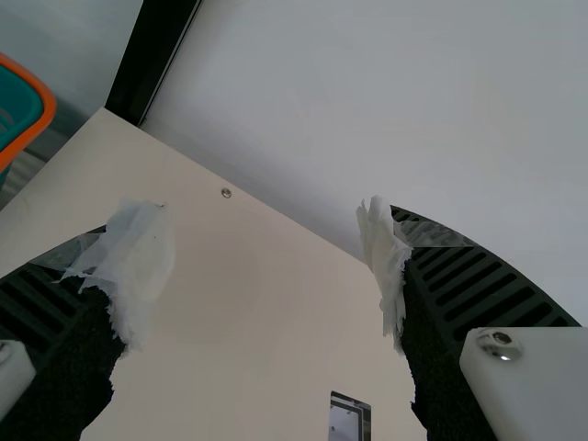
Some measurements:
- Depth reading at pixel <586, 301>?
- Pixel <586, 301> lies at roughly 26.3 inches from the camera.
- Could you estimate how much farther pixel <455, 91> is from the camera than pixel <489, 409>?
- The extra depth of pixel <455, 91> over pixel <489, 409> is 13.8 inches.
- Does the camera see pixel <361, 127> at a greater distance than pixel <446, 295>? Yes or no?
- Yes.
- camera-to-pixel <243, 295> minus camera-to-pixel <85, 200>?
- In this image, pixel <243, 295> is behind pixel <85, 200> by roughly 2.1 inches.
